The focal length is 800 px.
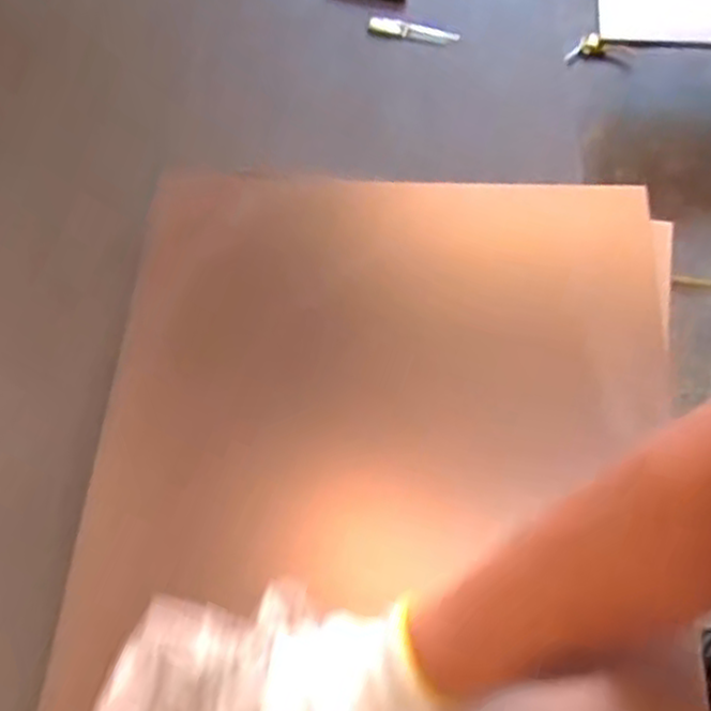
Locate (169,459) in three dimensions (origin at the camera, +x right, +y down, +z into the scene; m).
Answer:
(-0.243, 0.136, 1.051)

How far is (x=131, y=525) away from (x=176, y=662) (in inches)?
22.09

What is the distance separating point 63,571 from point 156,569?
12.3cm

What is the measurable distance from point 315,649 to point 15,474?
62.2 centimetres

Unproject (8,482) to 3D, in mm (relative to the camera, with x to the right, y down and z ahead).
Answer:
(-426, 156, 988)

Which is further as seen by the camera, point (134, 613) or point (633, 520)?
point (134, 613)

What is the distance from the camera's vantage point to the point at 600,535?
1.351 feet

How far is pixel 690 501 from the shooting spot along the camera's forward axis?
14.94 inches

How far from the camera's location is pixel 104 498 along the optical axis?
1029mm

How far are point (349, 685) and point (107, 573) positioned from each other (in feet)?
2.10

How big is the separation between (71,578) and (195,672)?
56.1 cm

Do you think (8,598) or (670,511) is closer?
(670,511)

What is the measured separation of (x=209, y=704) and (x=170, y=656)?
0.129ft

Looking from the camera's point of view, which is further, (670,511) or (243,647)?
(243,647)

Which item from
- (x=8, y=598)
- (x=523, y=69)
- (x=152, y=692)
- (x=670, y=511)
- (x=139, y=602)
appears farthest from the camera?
(x=523, y=69)

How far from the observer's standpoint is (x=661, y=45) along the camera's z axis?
1.56 metres

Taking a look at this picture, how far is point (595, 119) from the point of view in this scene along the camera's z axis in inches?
69.95

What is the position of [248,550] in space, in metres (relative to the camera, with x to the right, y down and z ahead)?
(-0.156, 0.285, 1.176)

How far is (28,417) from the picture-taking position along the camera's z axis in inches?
39.00

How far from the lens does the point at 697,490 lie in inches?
14.77

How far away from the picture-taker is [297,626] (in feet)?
1.75

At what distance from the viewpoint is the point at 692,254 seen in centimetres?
155.1

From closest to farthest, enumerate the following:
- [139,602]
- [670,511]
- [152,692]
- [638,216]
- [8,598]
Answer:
[670,511], [152,692], [638,216], [8,598], [139,602]
